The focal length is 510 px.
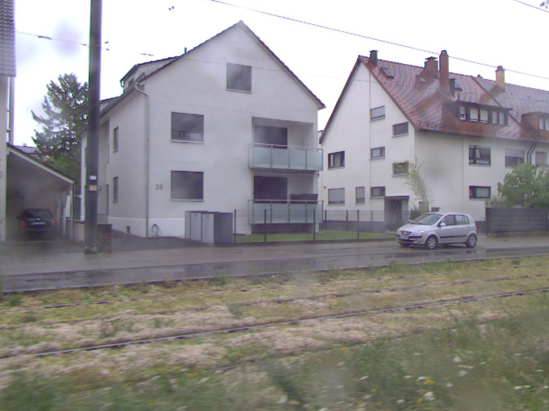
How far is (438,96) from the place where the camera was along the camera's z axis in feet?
119

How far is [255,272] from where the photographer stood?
1115cm

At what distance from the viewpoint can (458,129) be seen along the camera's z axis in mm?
33416

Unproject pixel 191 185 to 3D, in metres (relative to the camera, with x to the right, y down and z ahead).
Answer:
(-4.17, -0.95, 25.68)

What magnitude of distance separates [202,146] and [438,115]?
1696 cm

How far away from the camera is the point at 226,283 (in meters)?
10.4

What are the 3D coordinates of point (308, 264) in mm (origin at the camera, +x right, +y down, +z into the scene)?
(781, 1312, 11801)

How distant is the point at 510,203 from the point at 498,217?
1.40 metres

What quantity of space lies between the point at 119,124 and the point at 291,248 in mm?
14990

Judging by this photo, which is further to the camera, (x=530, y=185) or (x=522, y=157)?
(x=522, y=157)

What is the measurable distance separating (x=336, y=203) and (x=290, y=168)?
39.4 ft

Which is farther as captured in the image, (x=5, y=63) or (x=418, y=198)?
(x=418, y=198)

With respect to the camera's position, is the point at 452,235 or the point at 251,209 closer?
the point at 452,235

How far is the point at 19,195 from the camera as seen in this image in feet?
88.4

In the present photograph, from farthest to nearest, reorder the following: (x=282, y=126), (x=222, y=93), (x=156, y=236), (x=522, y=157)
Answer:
(x=522, y=157) → (x=282, y=126) → (x=222, y=93) → (x=156, y=236)

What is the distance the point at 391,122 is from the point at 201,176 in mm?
14935

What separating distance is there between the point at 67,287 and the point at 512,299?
26.0ft

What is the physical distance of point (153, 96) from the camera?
971 inches

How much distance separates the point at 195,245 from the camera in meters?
19.7

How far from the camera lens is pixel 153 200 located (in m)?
24.7

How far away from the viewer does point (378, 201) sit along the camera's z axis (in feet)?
115

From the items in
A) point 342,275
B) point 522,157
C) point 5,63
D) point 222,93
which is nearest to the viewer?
point 342,275

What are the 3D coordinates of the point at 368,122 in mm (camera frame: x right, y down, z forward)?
(6748, -5714, 36206)
